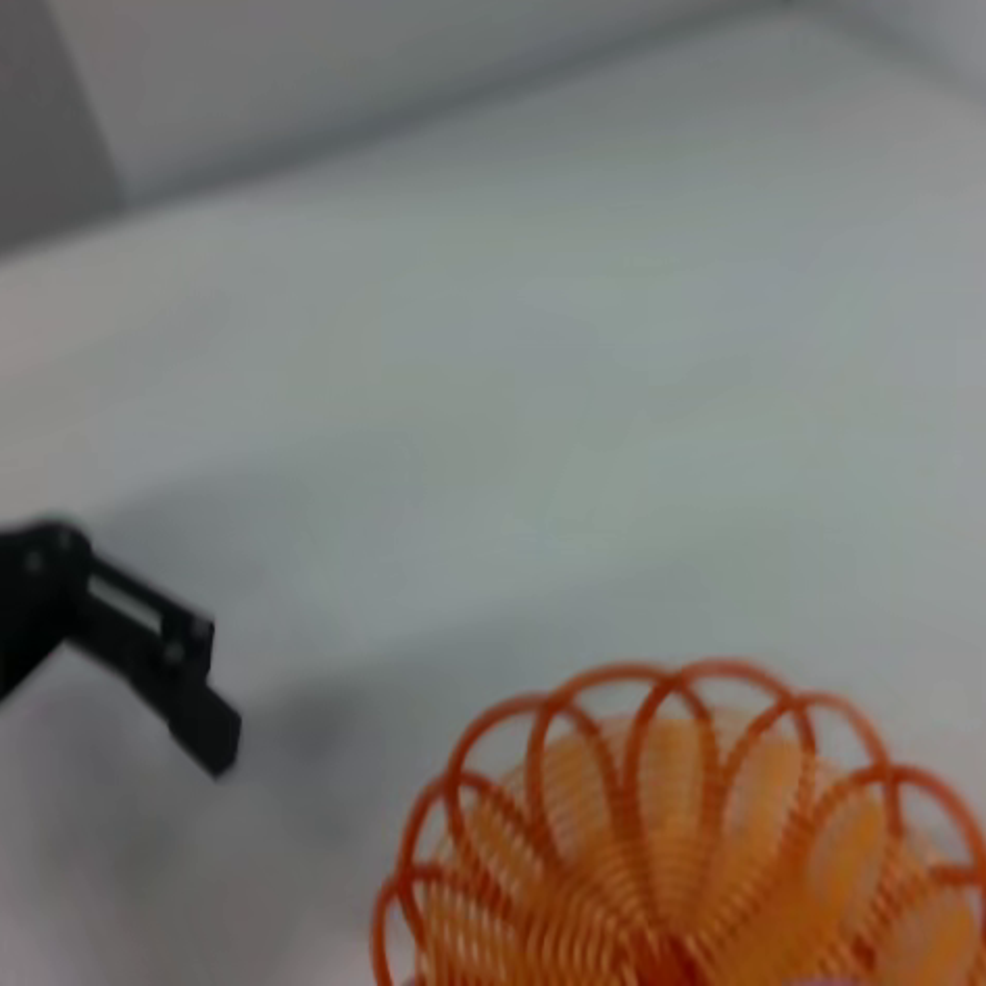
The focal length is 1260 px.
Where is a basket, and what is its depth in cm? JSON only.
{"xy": [674, 841], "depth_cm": 30.9}
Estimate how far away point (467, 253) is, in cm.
60.8
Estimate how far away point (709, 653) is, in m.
0.375
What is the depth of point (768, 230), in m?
0.567
